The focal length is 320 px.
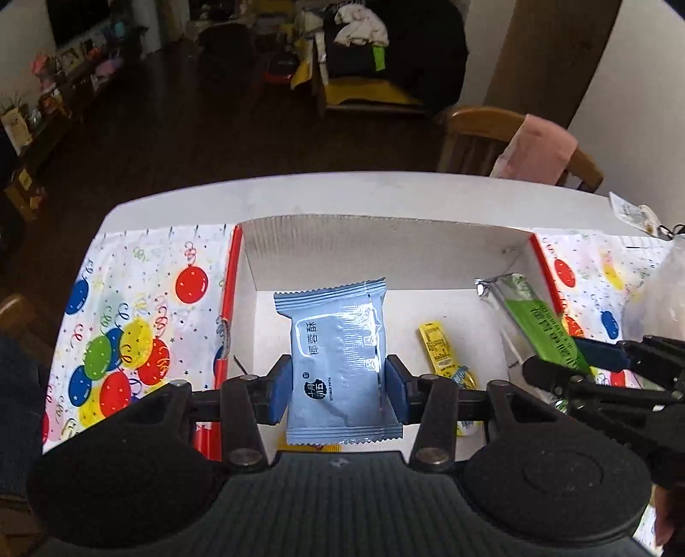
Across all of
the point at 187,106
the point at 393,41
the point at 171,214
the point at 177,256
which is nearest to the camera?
the point at 177,256

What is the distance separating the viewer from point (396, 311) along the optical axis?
335mm

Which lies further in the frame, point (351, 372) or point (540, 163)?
point (540, 163)

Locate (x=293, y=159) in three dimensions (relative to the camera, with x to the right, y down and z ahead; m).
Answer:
(-0.235, -0.652, 1.556)

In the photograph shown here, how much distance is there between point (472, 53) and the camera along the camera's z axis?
1457 millimetres

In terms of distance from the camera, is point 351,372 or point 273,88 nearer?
point 351,372

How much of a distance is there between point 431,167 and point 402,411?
66.91 inches

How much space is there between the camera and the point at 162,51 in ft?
9.09

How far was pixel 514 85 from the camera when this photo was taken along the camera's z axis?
5.404ft

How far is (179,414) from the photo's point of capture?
2.90 inches

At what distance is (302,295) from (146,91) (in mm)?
3118

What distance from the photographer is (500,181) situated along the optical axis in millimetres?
472

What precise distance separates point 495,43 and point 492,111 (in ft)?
4.93

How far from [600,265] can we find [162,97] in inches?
113.52

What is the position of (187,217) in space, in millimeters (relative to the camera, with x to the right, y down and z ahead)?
(-201, -90, 386)

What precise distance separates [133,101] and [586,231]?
3085 millimetres

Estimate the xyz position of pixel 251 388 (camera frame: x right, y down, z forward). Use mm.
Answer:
(-30, 35, 103)

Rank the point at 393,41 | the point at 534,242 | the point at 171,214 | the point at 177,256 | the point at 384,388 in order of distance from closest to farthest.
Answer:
the point at 384,388, the point at 534,242, the point at 177,256, the point at 171,214, the point at 393,41

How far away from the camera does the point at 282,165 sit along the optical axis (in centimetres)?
152.6

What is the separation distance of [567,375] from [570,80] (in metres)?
2.68

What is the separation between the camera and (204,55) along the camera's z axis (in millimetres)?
2520

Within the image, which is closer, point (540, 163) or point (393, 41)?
point (540, 163)

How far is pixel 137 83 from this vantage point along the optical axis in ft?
7.27
